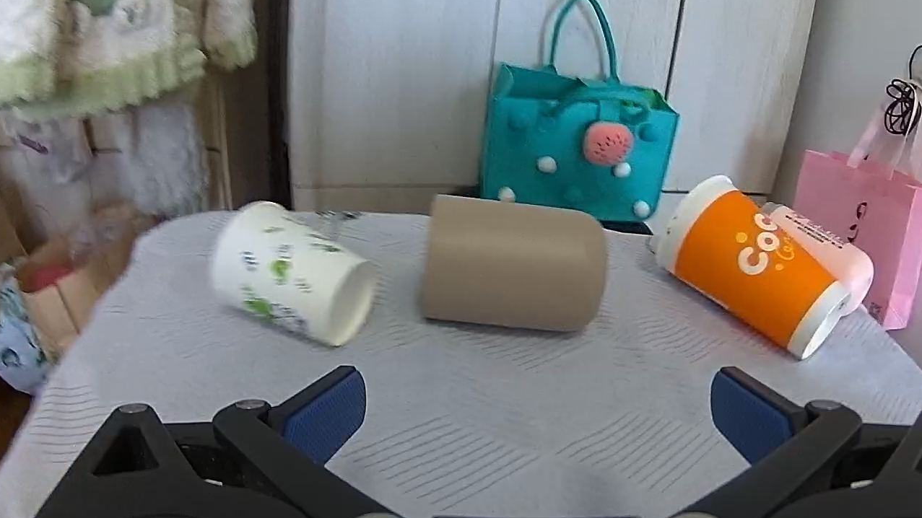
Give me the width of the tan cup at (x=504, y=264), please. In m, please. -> Probably around 0.072m.
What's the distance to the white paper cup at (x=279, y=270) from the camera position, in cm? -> Depth: 26.3cm.
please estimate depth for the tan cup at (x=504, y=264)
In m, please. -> About 0.295m.
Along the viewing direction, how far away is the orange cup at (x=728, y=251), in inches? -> Close to 13.9in.
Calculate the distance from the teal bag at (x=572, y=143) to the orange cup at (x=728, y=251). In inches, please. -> Around 18.1in, point to point.
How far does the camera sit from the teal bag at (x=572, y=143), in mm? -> I'd say 780mm.
